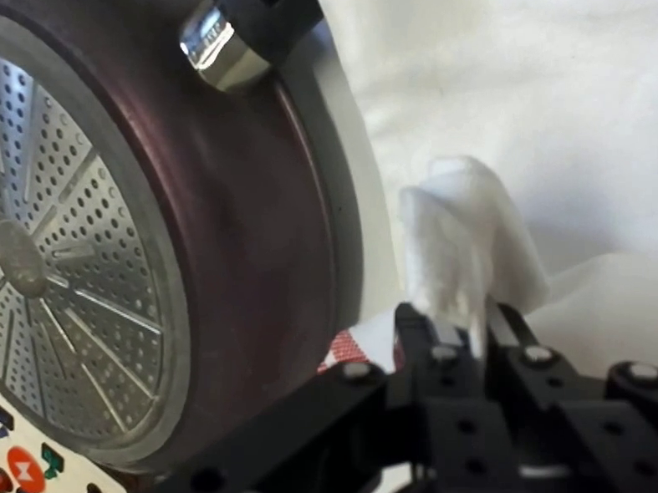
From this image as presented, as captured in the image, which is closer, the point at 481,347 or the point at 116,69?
the point at 481,347

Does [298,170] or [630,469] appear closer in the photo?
[630,469]

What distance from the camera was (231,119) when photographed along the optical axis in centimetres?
24.7

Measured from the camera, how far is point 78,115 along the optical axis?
0.809 feet

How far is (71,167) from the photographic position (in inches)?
10.22

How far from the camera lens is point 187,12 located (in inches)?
10.01

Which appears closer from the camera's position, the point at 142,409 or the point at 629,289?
the point at 629,289

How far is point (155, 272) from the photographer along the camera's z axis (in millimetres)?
252

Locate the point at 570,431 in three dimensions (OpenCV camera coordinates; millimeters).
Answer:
(40, 31, 100)

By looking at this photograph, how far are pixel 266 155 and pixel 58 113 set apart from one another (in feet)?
0.281

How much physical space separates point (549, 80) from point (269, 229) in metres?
0.120

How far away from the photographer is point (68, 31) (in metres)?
0.245

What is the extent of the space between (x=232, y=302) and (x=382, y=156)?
86mm

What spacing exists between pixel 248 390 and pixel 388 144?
0.123 metres

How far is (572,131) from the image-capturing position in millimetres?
213

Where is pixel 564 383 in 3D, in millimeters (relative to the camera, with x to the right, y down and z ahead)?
(46, 27, 119)

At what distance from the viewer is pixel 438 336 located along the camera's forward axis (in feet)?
0.459
